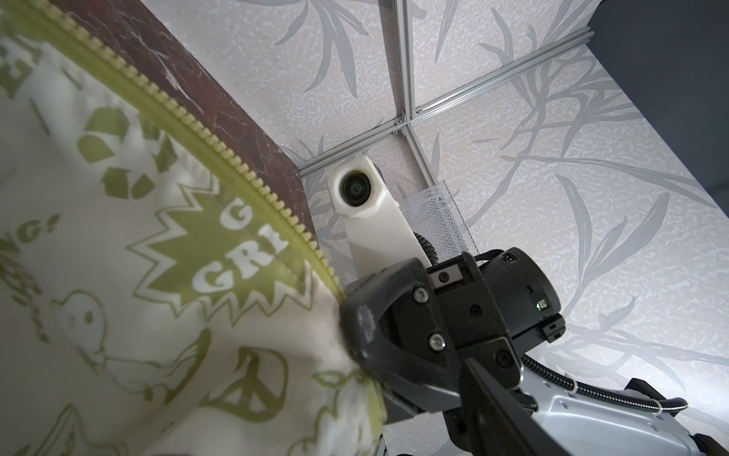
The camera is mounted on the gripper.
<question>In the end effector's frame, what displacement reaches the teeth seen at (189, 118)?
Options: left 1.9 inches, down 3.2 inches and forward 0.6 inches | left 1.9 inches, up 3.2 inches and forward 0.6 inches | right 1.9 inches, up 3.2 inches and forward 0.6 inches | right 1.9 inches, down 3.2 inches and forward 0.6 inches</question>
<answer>left 1.9 inches, up 3.2 inches and forward 0.6 inches</answer>
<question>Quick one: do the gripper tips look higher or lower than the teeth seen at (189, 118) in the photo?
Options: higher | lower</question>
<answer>lower</answer>
